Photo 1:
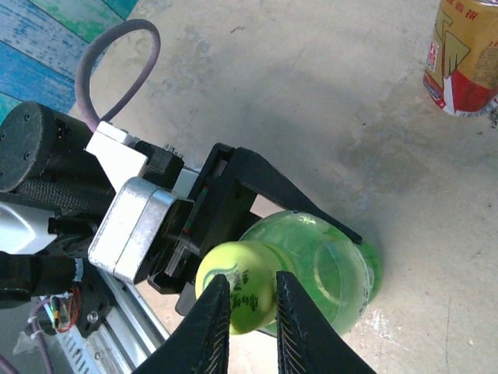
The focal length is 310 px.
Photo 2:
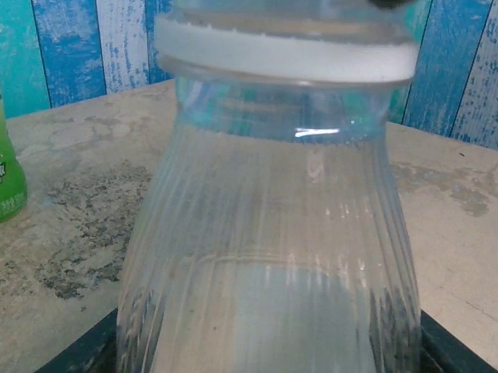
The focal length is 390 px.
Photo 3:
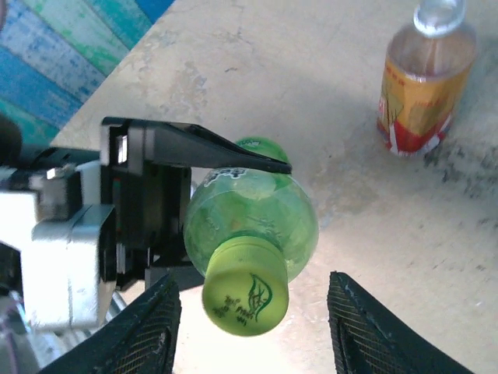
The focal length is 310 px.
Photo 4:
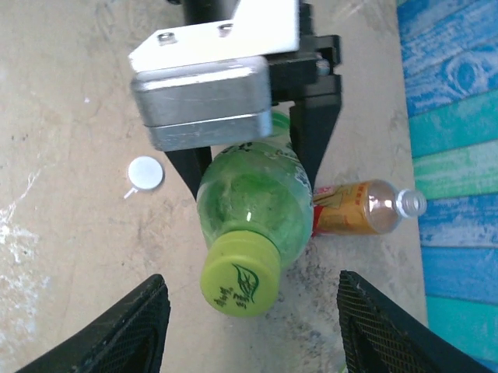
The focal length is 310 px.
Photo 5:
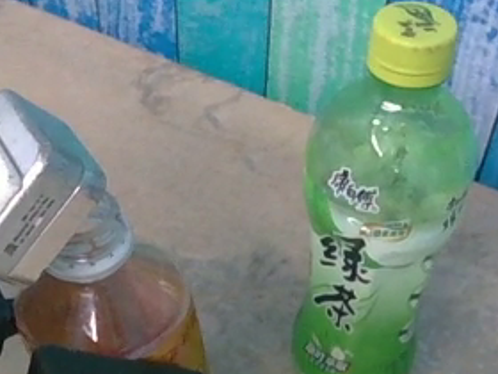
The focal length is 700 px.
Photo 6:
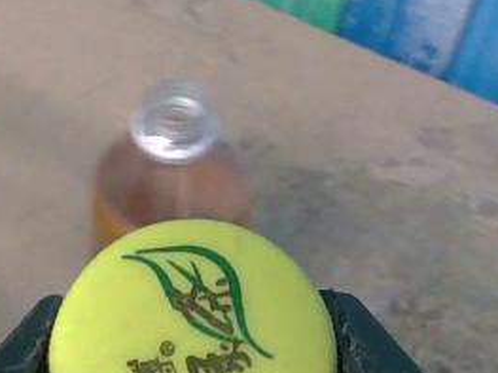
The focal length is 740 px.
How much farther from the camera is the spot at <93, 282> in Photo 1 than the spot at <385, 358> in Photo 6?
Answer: 0.357m.
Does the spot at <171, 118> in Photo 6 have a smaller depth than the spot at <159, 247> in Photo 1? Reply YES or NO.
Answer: NO.
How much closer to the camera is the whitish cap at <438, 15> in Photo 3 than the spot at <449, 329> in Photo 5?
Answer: 0.203m.
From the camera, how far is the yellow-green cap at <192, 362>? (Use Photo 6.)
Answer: Roughly 0.075m.
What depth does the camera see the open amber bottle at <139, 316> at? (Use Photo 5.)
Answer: Roughly 0.238m.
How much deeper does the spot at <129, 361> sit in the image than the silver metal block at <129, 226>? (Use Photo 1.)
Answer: Roughly 0.260m.
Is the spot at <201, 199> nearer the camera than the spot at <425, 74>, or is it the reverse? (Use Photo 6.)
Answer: The spot at <201, 199>.
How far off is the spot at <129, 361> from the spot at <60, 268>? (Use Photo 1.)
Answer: Roughly 0.159m.
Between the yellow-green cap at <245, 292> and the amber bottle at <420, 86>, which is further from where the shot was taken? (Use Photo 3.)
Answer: The amber bottle.
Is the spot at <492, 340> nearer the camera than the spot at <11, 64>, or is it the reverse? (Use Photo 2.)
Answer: The spot at <492, 340>.
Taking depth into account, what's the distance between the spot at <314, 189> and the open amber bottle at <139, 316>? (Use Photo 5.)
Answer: Roughly 0.092m.
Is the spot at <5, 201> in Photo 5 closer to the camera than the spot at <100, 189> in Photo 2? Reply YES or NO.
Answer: YES.
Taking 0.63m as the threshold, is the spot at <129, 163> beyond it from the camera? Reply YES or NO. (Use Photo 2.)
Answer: NO.
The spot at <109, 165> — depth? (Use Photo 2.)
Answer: Roughly 0.416m.
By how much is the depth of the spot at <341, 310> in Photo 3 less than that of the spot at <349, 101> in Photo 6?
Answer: 0.472m.
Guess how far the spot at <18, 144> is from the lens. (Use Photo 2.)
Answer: Roughly 0.442m.
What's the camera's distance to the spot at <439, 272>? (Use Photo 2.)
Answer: Roughly 0.303m.
